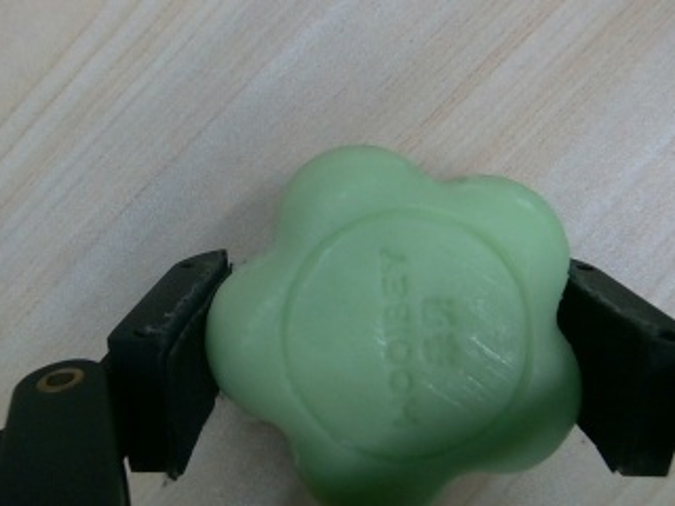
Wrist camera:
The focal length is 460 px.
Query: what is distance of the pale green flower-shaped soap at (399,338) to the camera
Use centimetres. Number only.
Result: 6.7
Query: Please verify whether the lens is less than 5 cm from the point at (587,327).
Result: No
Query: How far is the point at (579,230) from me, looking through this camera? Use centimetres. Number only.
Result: 10.6
